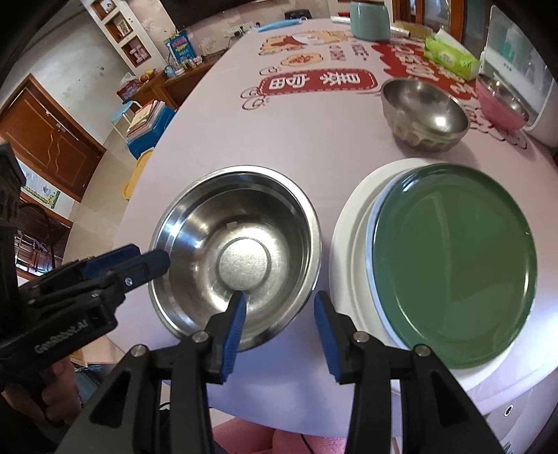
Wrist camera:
**Question:** Estimate depth: pixel <455, 324>.
**Answer:** approximately 4.3 inches

**Question:** Of the two, the green plate seen at <453, 265> and pixel <203, 214>, which is closest to the camera?
**Answer:** the green plate seen at <453, 265>

**Question:** Do you think pixel <327, 154> or the white plate seen at <352, 224> is closer to the camera?
**Answer:** the white plate seen at <352, 224>

**Question:** Is pixel <127, 117> less than 25 inches away from where the picture was taken? Answer yes or no.
**Answer:** no

**Question:** Compare the depth of pixel <180, 358> and pixel <253, 251>; which is closer to the camera?
**Answer:** pixel <180, 358>

**Question:** How far are the green plate seen at <453, 265> and the white plate seen at <352, 224> from each other?
**Answer:** approximately 3.7 inches

**Question:** I'm wondering how far pixel <127, 117> is from pixel <203, 214>.
**Answer:** approximately 91.8 inches

